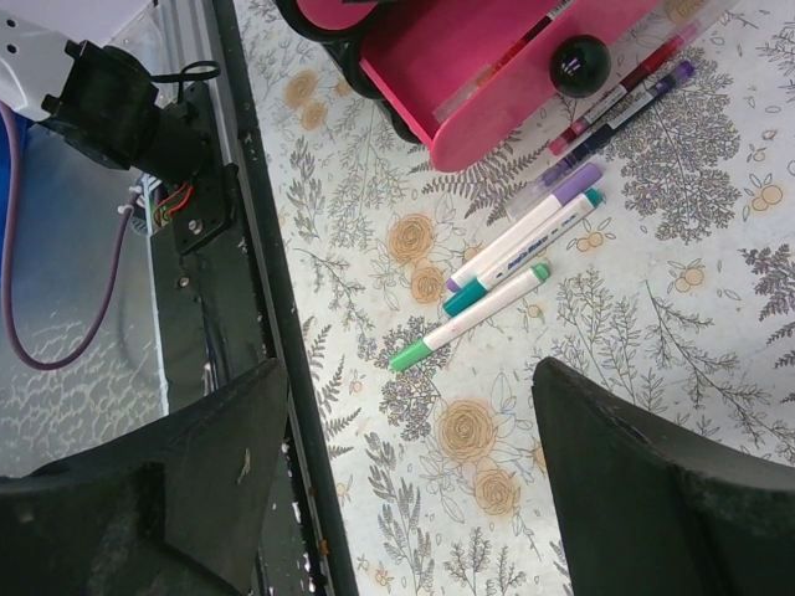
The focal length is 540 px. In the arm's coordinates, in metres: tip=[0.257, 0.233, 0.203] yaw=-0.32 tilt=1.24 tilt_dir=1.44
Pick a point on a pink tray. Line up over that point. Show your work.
Pink tray: pixel (435, 40)
Spot straight below the gripper: (575, 426)
Gap right in the image ≈ -0.048 m
Gap up in the image ≈ 0.239 m
Image right, in the arm's axes = (cos(yaw), sin(yaw)) = (cos(-0.32), sin(-0.32)) = (0.949, -0.315)
Image up, in the arm's axes = (-sin(yaw), cos(yaw)) = (0.315, 0.949)
Move = gap right × image right + gap up × image up = -0.048 × (0.949, -0.315) + 0.239 × (0.315, 0.949) = (0.030, 0.242) m
Goal = tip + move = (0.257, 0.233) + (0.030, 0.242) = (0.287, 0.475) m
Distance to move = √(0.030² + 0.242²) = 0.244 m
Lined up to begin with (within 0.02 m)? 0.244 ≥ 0.02, so no
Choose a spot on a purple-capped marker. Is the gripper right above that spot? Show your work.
Purple-capped marker: pixel (584, 176)
Spot straight below the gripper: (575, 426)
Gap right in the image ≈ 0.023 m
Gap up in the image ≈ 0.154 m
Image right, in the arm's axes = (cos(yaw), sin(yaw)) = (cos(-0.32), sin(-0.32)) = (0.949, -0.315)
Image up, in the arm's axes = (-sin(yaw), cos(yaw)) = (0.315, 0.949)
Move = gap right × image right + gap up × image up = 0.023 × (0.949, -0.315) + 0.154 × (0.315, 0.949) = (0.070, 0.139) m
Goal = tip + move = (0.257, 0.233) + (0.070, 0.139) = (0.327, 0.372) m
Distance to move = √(0.070² + 0.139²) = 0.156 m
Lined up (within 0.02 m)? 0.156 ≥ 0.02, so no
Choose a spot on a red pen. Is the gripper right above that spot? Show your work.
Red pen: pixel (657, 58)
Spot straight below the gripper: (575, 426)
Gap right in the image ≈ 0.075 m
Gap up in the image ≈ 0.224 m
Image right, in the arm's axes = (cos(yaw), sin(yaw)) = (cos(-0.32), sin(-0.32)) = (0.949, -0.315)
Image up, in the arm's axes = (-sin(yaw), cos(yaw)) = (0.315, 0.949)
Move = gap right × image right + gap up × image up = 0.075 × (0.949, -0.315) + 0.224 × (0.315, 0.949) = (0.142, 0.189) m
Goal = tip + move = (0.257, 0.233) + (0.142, 0.189) = (0.399, 0.422) m
Distance to move = √(0.142² + 0.189²) = 0.236 m
Lined up (within 0.02 m)? 0.236 ≥ 0.02, so no
